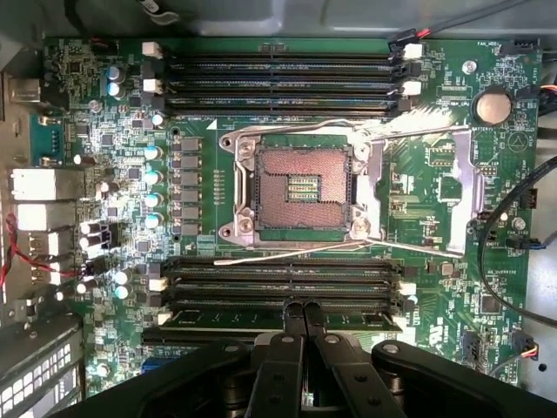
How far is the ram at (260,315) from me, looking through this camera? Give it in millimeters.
Close to 212 millimeters.
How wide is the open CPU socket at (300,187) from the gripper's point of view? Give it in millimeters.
84 millimeters
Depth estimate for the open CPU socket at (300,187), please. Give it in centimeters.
21.1 centimeters, roughly.
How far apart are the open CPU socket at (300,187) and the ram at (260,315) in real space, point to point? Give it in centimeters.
Roughly 8.3 centimeters.
